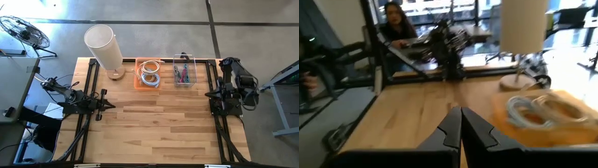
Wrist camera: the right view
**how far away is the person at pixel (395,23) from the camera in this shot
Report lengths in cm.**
171.6

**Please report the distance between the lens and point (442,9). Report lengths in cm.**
358.6

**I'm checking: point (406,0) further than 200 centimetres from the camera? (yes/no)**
yes

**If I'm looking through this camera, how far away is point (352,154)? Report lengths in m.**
0.034

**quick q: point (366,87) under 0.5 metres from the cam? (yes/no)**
no

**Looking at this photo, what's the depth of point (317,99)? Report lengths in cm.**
265.9

